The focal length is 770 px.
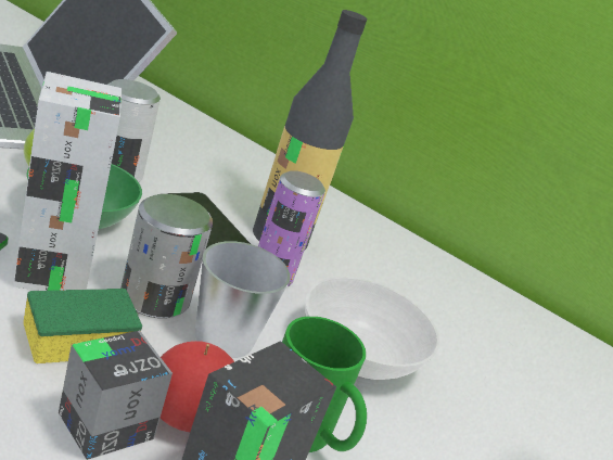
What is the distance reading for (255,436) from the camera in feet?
1.795

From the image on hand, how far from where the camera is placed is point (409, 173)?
45.24 inches

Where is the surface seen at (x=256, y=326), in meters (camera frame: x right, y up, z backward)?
(-0.049, -0.094, -0.756)

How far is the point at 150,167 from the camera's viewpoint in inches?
42.37

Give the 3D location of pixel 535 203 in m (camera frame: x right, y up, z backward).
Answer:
(0.316, 0.037, -1.060)

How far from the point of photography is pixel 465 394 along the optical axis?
84.2 centimetres

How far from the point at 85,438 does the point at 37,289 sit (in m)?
0.217

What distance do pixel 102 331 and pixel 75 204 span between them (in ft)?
0.411

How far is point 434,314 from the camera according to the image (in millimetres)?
969

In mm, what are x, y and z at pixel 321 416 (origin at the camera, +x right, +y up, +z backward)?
(12, -148, -607)

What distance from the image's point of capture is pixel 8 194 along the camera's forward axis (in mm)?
910

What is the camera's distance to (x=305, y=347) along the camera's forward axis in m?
0.719

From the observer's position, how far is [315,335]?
0.714m

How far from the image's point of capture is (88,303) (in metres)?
0.722
